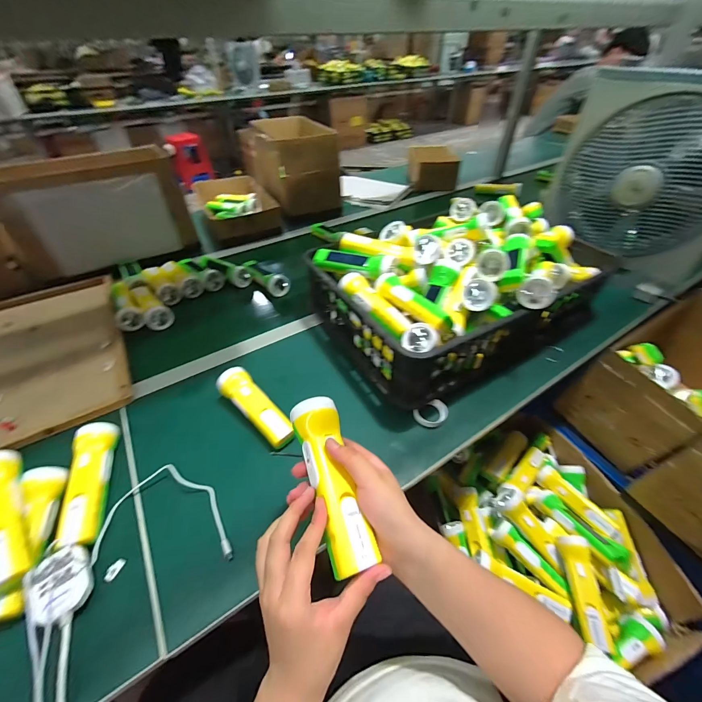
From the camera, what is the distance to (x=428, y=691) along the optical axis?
0.32m

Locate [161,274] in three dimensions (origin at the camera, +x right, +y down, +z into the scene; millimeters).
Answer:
(-510, -207, 855)

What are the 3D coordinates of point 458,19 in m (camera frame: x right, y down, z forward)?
(0.189, -0.582, 0.556)

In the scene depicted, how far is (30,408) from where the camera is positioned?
58.1 cm

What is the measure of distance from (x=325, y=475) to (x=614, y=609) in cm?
69.1

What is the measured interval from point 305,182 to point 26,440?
3.252 ft

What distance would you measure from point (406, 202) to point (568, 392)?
2.958ft

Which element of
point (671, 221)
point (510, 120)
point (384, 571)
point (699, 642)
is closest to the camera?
point (384, 571)

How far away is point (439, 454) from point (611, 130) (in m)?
0.85

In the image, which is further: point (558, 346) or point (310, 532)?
point (558, 346)

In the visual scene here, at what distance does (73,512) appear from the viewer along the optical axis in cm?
42.0

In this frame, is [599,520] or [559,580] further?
[599,520]

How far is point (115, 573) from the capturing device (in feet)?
1.31

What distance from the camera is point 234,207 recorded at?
1127 mm

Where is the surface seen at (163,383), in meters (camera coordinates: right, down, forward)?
(-0.369, 0.063, 0.622)

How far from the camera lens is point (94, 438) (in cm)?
49.0

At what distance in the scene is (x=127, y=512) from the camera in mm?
449

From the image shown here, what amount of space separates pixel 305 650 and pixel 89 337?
79.2 centimetres

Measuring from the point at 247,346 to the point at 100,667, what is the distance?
1.628ft

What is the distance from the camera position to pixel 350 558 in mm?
268

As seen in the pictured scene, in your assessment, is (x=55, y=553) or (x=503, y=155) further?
(x=503, y=155)

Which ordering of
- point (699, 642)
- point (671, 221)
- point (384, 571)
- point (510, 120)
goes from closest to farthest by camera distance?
point (384, 571) < point (699, 642) < point (671, 221) < point (510, 120)

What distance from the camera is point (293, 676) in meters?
0.25
